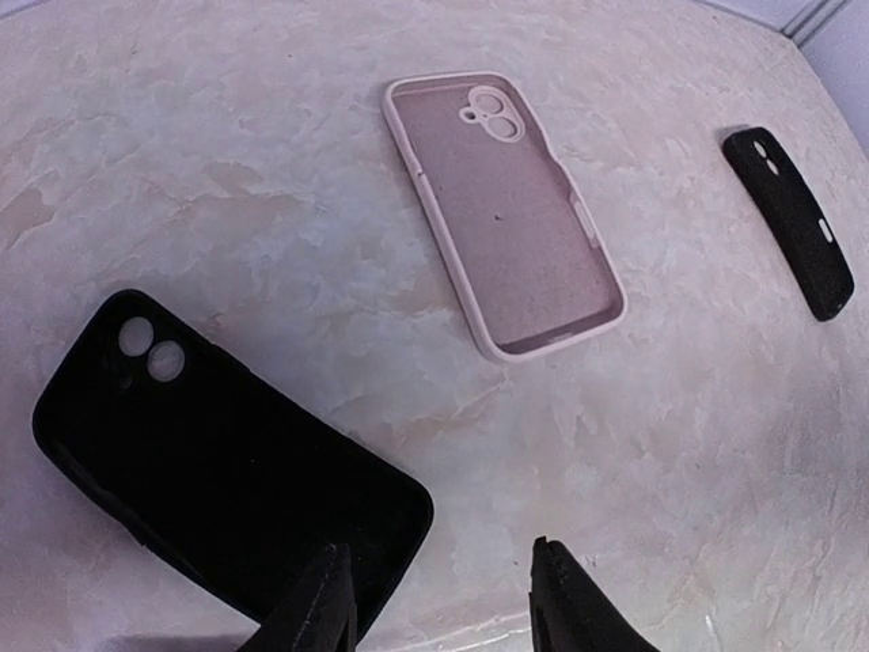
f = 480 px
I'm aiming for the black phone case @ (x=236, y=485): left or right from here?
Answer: left
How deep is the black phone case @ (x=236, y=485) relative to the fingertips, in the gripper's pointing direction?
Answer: 2.1 inches
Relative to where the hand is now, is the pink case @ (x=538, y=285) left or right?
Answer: right
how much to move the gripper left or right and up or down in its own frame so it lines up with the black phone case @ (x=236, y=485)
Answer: left: 2.9 inches, down: 1.3 inches
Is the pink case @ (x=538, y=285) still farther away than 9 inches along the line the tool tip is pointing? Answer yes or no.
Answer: no
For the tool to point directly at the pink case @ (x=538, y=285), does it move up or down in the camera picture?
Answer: up
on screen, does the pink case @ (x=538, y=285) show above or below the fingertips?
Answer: above
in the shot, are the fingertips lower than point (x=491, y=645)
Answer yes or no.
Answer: no
